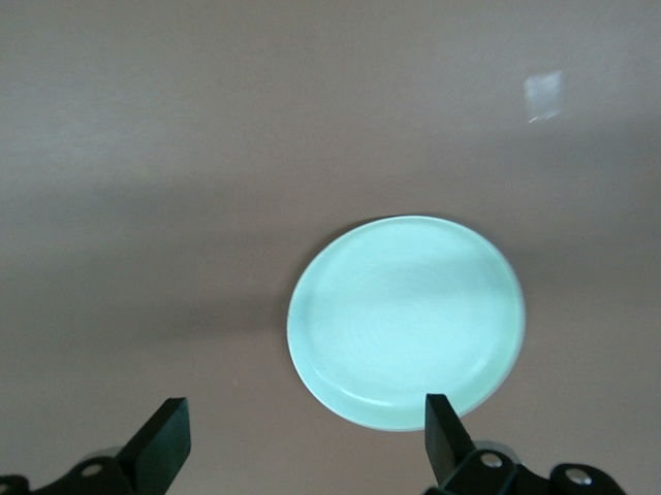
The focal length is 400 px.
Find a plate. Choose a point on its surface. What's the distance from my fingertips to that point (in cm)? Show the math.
Where the fingertips would meet: at (308, 403), depth ≈ 16.4 cm
Plate: at (407, 311), depth ≈ 32.3 cm
Forward = object depth − fingertip depth = 32.3 − 16.4 = 15.9 cm
Right of the fingertips ≈ 7.0 cm
Down from the fingertips ≈ -1.4 cm
Straight-line distance = √(forward² + right² + down²) = √(15.9² + 7.0² + (-1.4)²) = 17.4 cm
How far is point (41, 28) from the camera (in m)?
0.265
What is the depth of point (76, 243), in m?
0.305
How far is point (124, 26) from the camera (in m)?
0.265
